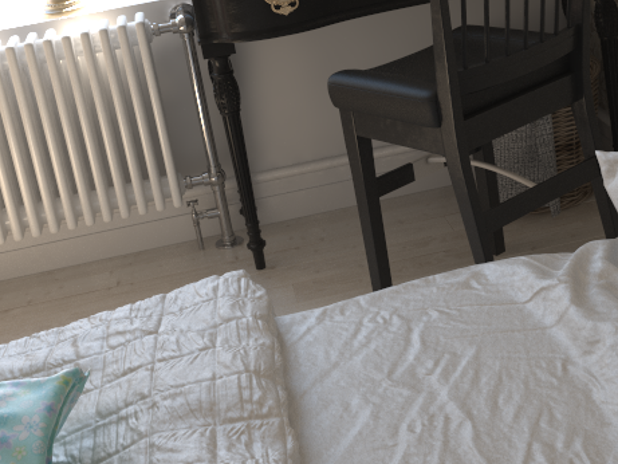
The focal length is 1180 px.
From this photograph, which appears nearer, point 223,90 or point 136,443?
point 136,443

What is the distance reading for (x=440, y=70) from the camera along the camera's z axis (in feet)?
7.47

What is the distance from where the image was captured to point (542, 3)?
2356 millimetres

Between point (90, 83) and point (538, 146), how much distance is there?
3.99 ft

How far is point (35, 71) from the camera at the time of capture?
303cm

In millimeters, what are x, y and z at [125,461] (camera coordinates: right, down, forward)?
(-209, 260, 1401)

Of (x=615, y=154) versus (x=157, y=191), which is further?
(x=157, y=191)

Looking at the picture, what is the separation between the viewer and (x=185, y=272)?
3206mm

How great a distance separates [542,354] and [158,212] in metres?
1.98

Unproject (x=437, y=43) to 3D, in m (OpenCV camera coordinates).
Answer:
(0.25, -0.36, 2.25)

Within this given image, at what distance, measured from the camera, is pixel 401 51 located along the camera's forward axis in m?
3.30

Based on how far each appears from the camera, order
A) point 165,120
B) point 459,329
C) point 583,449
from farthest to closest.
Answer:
point 165,120 > point 459,329 > point 583,449

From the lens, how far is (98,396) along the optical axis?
1.56 m

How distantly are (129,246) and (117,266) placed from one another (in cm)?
8

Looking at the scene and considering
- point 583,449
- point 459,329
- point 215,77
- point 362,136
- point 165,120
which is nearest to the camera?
point 583,449

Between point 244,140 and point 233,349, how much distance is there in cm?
152

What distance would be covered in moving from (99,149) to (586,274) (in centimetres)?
182

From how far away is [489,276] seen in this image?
1.77 metres

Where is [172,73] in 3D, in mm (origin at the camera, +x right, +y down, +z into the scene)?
(-376, -437, 3240)

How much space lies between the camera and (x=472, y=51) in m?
2.62

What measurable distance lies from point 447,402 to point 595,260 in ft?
1.23

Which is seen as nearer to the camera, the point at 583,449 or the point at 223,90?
the point at 583,449

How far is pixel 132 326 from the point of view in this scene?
5.52 ft
